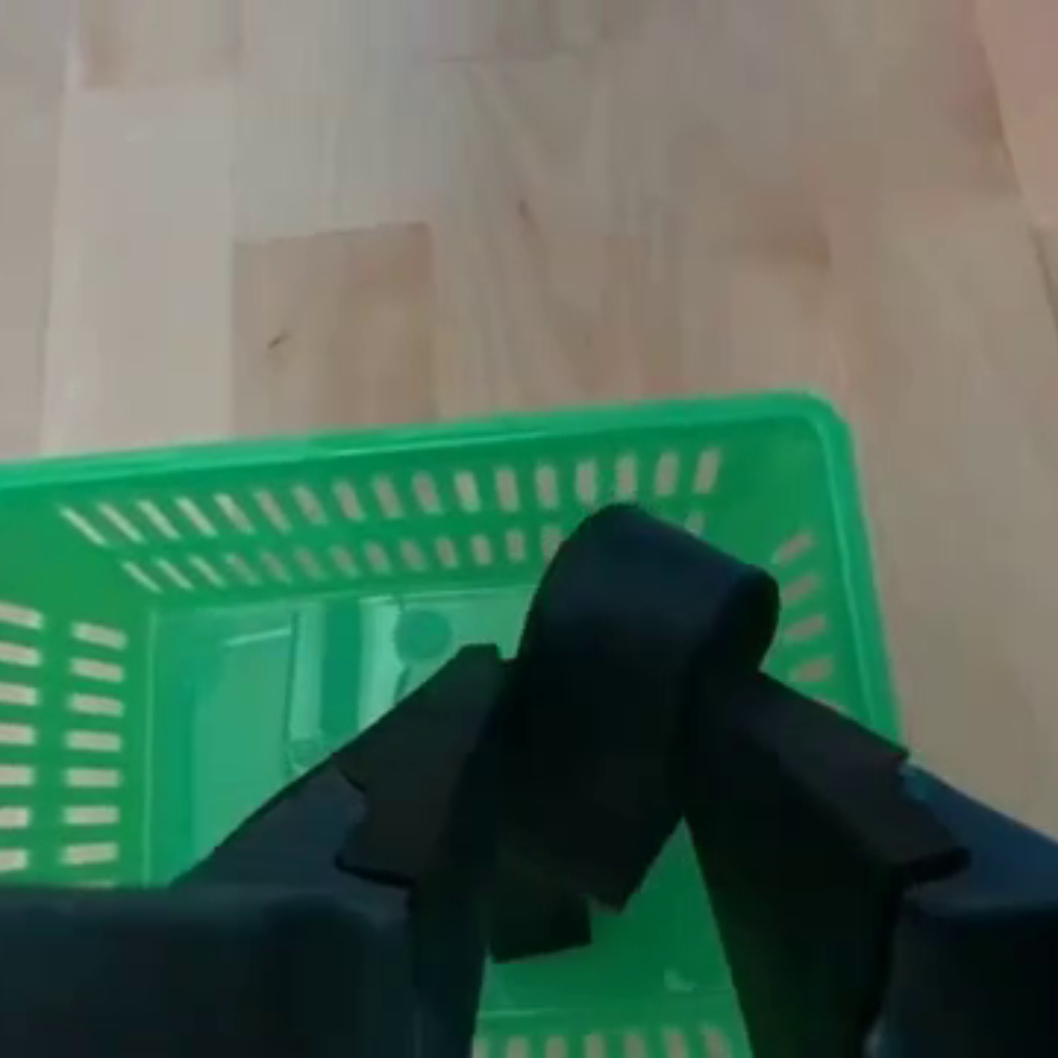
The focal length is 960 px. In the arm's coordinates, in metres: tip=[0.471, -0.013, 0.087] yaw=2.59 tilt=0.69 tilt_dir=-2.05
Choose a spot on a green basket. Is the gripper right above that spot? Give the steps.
Green basket: at (186, 603)
Spot straight below the gripper: (592, 703)
Gap right in the image ≈ -0.083 m
Gap up in the image ≈ 0.036 m
Image right, in the arm's axes = (cos(yaw), sin(yaw)) = (cos(2.59), sin(2.59)) = (-0.852, 0.524)
Image up, in the arm's axes = (-sin(yaw), cos(yaw)) = (-0.524, -0.852)
Move = gap right * image right + gap up * image up = -0.083 * (-0.852, 0.524) + 0.036 * (-0.524, -0.852) = (0.052, -0.074) m
Target = tip + move = (0.471, -0.013) + (0.052, -0.074) = (0.523, -0.087) m
Distance to move = sqrt(0.052^2 + (-0.074)^2) = 0.090 m
Lined up (within 0.02 m)? 0.090 >= 0.02, so no
